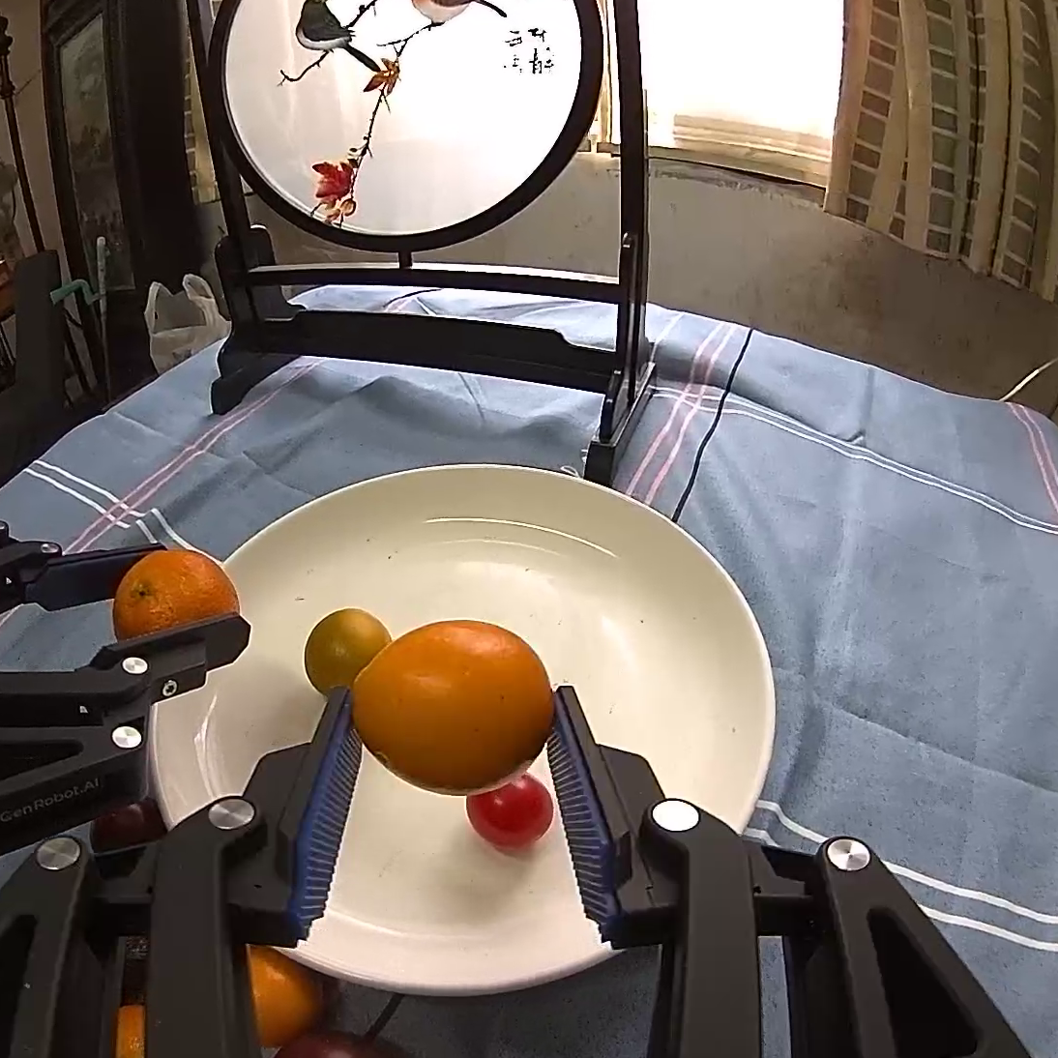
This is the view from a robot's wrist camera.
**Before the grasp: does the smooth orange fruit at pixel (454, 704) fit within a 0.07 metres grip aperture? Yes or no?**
Yes

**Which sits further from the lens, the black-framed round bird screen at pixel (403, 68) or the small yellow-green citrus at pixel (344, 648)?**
The black-framed round bird screen

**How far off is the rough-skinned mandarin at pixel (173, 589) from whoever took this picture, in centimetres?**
About 17.4 centimetres

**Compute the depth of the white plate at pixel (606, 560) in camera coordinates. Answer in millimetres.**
About 291 millimetres

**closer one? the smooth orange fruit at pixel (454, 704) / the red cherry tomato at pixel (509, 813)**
The smooth orange fruit

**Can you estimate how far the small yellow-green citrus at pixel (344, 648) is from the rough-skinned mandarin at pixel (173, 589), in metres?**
About 0.079 metres

